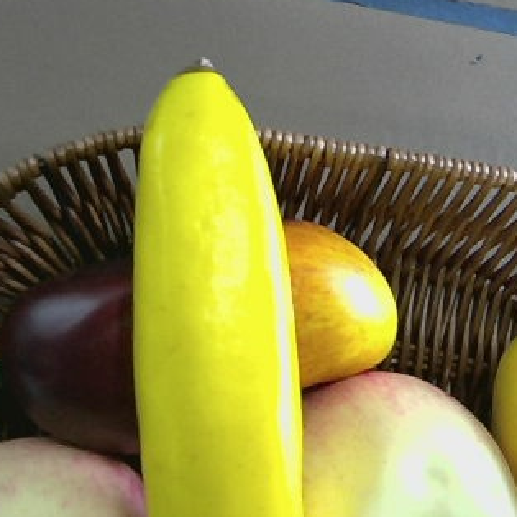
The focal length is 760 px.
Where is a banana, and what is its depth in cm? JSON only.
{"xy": [217, 365], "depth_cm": 17.5}
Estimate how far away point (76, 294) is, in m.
0.219
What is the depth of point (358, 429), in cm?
21.2
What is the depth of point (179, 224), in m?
0.186
